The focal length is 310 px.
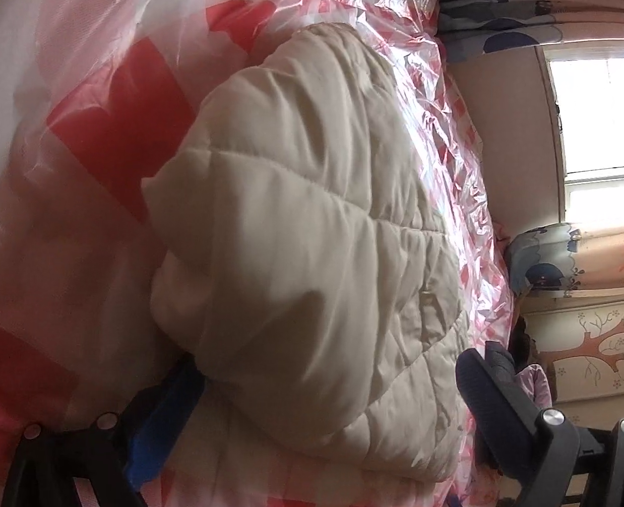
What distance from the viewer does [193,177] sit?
0.228ft

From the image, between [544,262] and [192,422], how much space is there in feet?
5.411

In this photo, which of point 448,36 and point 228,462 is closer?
point 228,462

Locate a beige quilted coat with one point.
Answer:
(310, 244)

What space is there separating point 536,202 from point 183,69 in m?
1.529

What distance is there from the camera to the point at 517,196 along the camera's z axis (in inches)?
46.45

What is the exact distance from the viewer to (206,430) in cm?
10.7

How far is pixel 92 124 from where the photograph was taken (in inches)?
2.97

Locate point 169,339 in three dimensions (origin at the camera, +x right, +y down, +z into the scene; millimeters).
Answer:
(-52, 31, 102)

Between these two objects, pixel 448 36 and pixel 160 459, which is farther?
pixel 448 36

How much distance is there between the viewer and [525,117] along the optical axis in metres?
0.918

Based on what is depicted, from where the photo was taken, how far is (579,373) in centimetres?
118.7

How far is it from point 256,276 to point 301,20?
26.7cm

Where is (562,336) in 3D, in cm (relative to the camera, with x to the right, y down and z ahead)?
(153.5, 49.7, 139.7)

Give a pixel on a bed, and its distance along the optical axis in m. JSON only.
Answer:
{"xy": [93, 98], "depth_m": 0.073}

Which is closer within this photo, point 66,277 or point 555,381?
point 66,277

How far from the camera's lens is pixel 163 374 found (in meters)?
0.096

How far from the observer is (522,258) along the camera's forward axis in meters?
1.252
